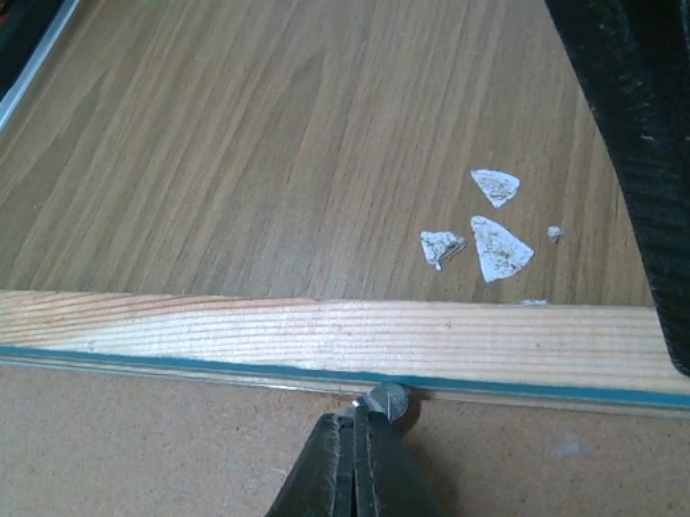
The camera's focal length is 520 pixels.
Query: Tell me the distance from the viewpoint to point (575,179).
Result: approximately 0.119 m
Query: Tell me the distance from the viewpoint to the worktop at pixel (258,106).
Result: approximately 0.164 m
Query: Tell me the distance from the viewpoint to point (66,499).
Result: approximately 0.120 m
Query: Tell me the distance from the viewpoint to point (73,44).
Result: approximately 0.218 m
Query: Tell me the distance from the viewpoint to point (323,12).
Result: approximately 0.174 m
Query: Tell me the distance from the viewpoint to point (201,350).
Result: approximately 0.120 m
